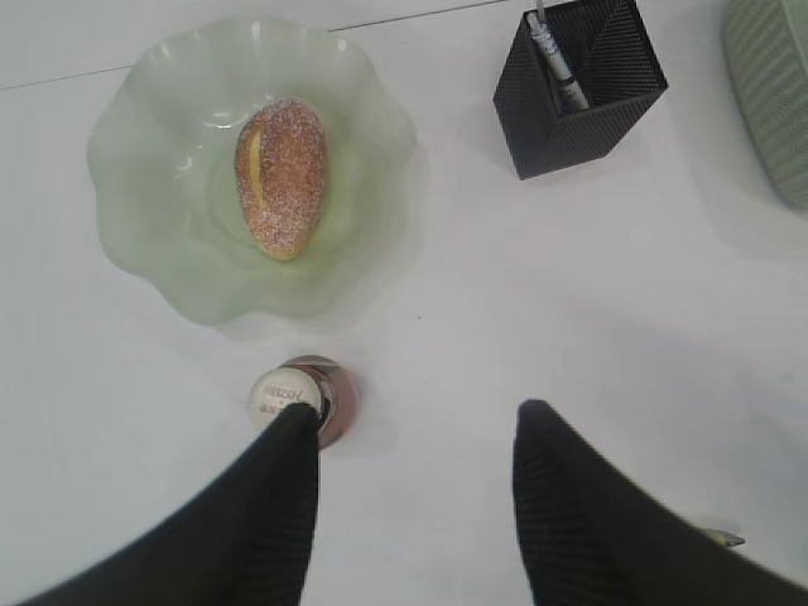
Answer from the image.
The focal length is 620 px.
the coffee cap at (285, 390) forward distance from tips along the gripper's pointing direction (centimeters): 14.4
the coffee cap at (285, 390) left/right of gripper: left
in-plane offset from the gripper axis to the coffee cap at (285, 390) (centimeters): left by 5.7; down by 7.4
